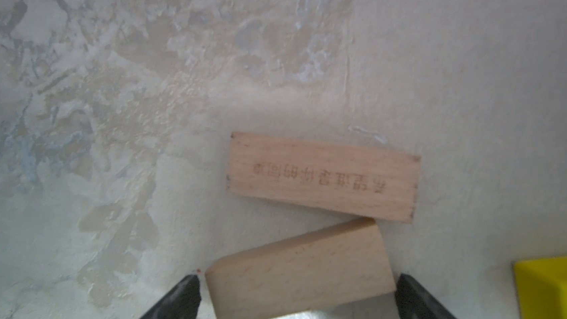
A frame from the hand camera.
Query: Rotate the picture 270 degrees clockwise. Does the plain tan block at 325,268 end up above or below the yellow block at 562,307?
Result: below
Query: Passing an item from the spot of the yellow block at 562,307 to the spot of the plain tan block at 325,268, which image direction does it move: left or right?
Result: left
